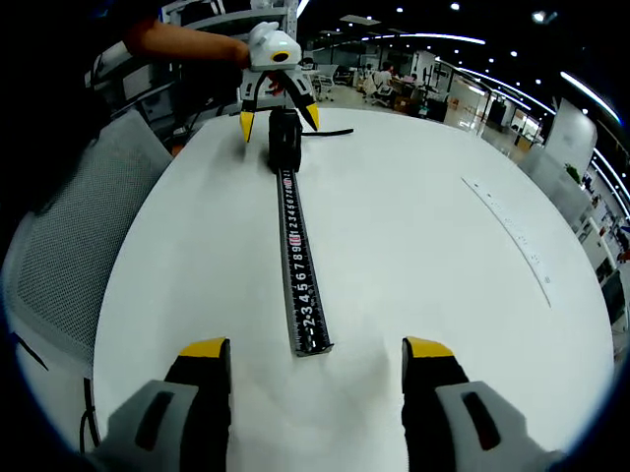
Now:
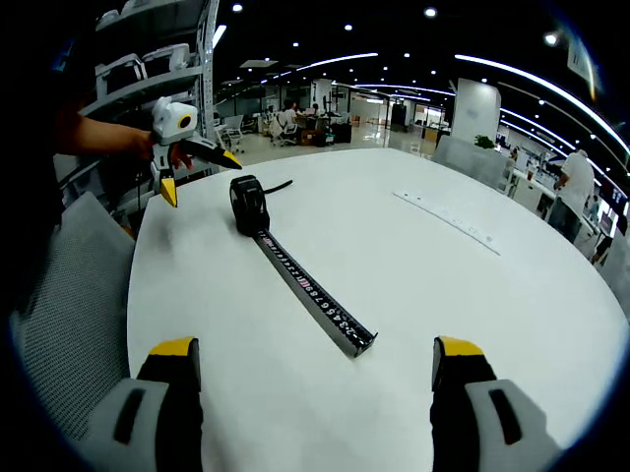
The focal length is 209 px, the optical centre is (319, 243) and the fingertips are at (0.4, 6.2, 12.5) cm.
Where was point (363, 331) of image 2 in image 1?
[323, 331]
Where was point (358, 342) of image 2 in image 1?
[310, 342]
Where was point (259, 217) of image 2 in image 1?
[290, 155]
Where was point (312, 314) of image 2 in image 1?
[284, 283]
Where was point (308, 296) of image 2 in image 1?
[288, 259]
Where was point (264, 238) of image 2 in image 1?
[285, 178]
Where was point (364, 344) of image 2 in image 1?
[316, 348]
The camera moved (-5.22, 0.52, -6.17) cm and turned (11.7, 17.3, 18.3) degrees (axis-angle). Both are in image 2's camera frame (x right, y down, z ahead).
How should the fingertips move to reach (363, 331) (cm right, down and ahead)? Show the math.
Match in image 1: (323, 331)
Lens distortion: small
Without the rotation = (323, 331) rotated by (-11.7, -17.3, -18.3) degrees = (295, 393)
Parallax in x = 295 − 363 = -68 px
Pixels from centre = 295 − 319 = -24 px
Depth = (focal length × move right − pixels from centre × move ahead) ÷ parallax = (209 × (-5.22) − (-24) × (-6.17)) ÷ (-68) = (-1090.98 − 148.08) ÷ (-68) = -1239.06 ÷ (-68) = 18.2 cm
Right of the camera ≈ 4.2 cm
Down from the camera ≈ 8.3 cm
From the fingertips = (right, down, depth) − fingertips = (4.2, 8.3, 18.2) − (0.4, 6.2, 12.5) = (3.8, 2.1, 5.7) cm
Between the fingers? no
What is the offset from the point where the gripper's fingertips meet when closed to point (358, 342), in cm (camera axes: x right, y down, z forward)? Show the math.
Match in image 1: (310, 342)
Lens distortion: small
Without the rotation = (310, 342) rotated by (-11.7, -17.3, -18.3) degrees = (285, 414)
Parallax in x = 285 − 358 = -73 px
Pixels from centre = 285 − 319 = -34 px
Depth = (focal length × move right − pixels from centre × move ahead) ÷ parallax = (209 × (-5.22) − (-34) × (-6.17)) ÷ (-73) = (-1090.98 − 209.78) ÷ (-73) = -1300.76 ÷ (-73) = 17.8 cm
Right of the camera ≈ 3.7 cm
Down from the camera ≈ 9.4 cm
From the fingertips = (right, down, depth) − fingertips = (3.7, 9.4, 17.8) − (0.4, 6.2, 12.5) = (3.3, 3.2, 5.3) cm
Between the fingers? no
